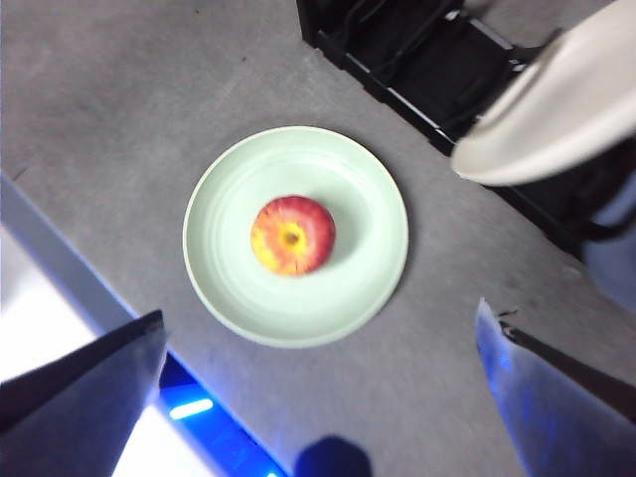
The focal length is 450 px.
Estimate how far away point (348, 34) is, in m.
0.398
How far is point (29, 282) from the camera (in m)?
0.420
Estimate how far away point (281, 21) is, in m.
0.449
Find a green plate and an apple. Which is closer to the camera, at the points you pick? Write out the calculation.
Green plate: pixel (312, 308), depth ≈ 40.1 cm
Apple: pixel (292, 229), depth ≈ 35.1 cm
Comparison: 35.1 < 40.1
Closer to the camera: apple
